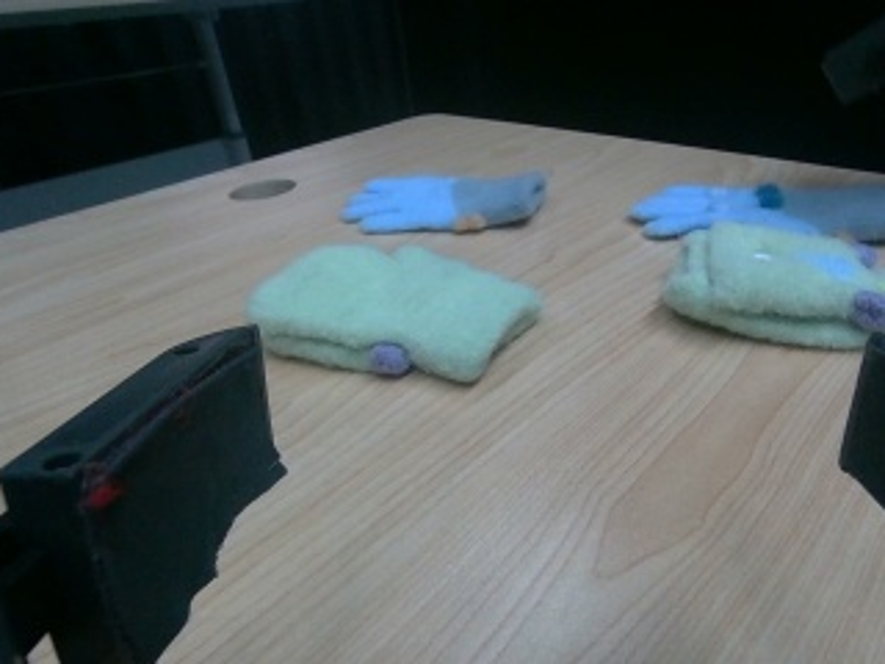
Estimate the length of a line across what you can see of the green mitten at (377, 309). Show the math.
Real size ≈ 11.5 cm
Opposite edges: (250, 299), (531, 321)
Size in pixels = √((531 − 250)² + (321 − 299)²) = 282 px
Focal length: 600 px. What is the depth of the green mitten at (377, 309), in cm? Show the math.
Distance from the camera = focal length × real size / size in pixels = 600 × 11.5 / 282 = 24.5 cm
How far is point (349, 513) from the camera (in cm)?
17.5
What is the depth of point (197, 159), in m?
1.578
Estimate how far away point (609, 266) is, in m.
0.303
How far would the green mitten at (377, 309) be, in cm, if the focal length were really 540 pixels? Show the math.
Distance from the camera = focal length × real size / size in pixels = 540 × 11.5 / 282 = 22.0 cm
